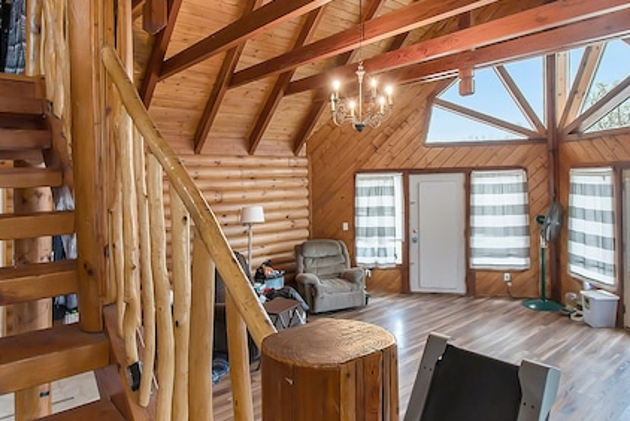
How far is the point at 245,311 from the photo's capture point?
94 centimetres

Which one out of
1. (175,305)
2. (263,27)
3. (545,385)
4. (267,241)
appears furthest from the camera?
(267,241)

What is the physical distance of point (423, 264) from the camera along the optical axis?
7464 mm

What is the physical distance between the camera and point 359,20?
21.1 feet

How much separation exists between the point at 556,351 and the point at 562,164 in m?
2.87

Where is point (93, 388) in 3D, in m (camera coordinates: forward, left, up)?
(4.19, 1.89, -1.54)

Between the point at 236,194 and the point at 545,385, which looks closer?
the point at 545,385

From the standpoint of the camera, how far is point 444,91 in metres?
7.08

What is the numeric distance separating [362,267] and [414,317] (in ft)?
4.87

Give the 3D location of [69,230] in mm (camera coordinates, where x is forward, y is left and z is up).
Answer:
(1828, 927, -72)

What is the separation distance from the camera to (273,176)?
7821 mm

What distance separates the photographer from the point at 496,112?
22.0ft

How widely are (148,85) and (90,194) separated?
433 centimetres

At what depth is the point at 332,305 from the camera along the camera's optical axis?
6.68 meters

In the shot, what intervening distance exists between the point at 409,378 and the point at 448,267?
3.35 metres

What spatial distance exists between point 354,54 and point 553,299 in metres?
4.91

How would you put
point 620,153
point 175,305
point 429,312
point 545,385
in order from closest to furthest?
1. point 175,305
2. point 545,385
3. point 620,153
4. point 429,312

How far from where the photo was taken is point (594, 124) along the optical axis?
219 inches

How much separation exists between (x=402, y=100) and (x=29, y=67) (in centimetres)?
579

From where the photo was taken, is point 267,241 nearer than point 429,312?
No

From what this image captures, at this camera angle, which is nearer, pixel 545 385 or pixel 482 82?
pixel 545 385

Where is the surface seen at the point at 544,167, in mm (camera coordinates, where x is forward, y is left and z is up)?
(6411, -3571, 660)

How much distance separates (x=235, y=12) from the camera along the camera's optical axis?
5.52 metres
